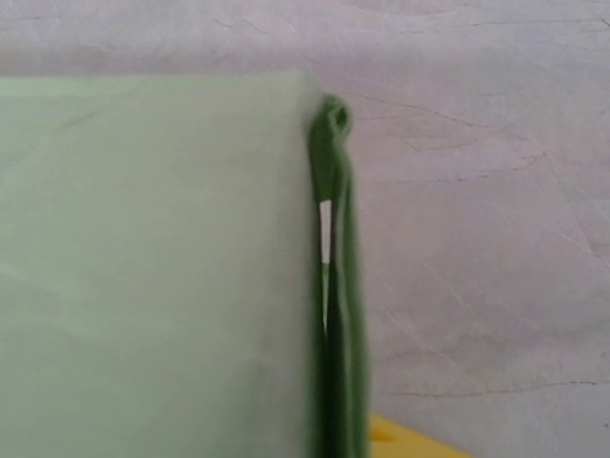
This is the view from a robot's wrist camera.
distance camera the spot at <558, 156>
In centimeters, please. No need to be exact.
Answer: 19 centimeters.
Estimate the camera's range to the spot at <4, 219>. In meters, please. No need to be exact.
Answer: 0.22 meters.
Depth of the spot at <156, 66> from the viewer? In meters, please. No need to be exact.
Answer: 0.24 meters.
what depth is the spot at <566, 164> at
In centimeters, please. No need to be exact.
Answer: 18 centimeters.
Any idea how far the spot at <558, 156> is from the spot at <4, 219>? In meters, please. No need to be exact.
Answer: 0.22 meters.
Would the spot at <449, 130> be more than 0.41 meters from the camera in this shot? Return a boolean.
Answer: False
